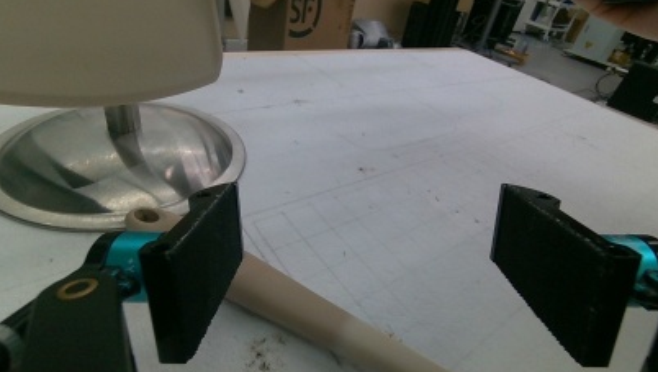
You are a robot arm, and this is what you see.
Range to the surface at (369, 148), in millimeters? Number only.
301
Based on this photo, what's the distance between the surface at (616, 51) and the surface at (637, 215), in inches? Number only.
182
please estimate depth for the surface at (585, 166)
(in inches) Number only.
14
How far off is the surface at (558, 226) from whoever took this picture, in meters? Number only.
0.08
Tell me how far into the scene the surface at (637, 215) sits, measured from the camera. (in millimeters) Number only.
295
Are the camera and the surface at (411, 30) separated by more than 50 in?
Yes
